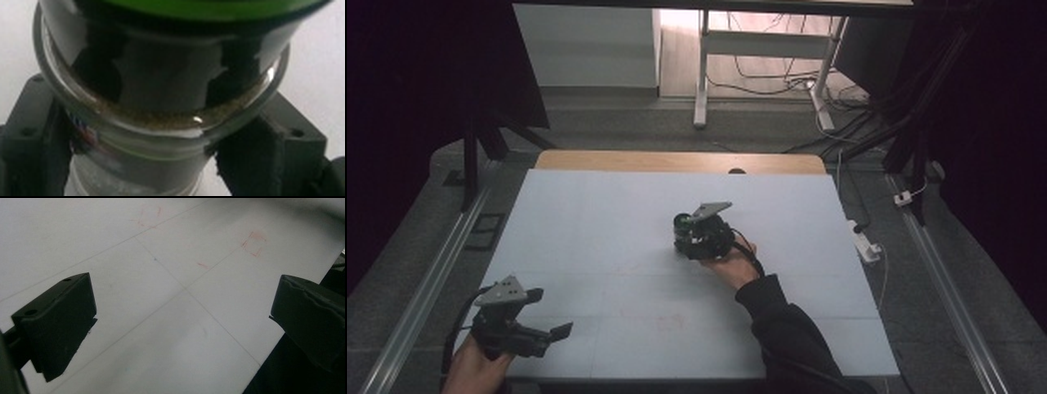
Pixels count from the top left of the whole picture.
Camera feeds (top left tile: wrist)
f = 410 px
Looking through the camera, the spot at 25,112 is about 7.6cm away.
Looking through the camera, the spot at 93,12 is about 3.9cm away.
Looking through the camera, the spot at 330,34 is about 17.2cm away.
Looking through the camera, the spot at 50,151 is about 7.0cm away.
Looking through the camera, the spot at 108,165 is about 7.2cm away.
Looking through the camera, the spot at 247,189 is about 8.7cm away.
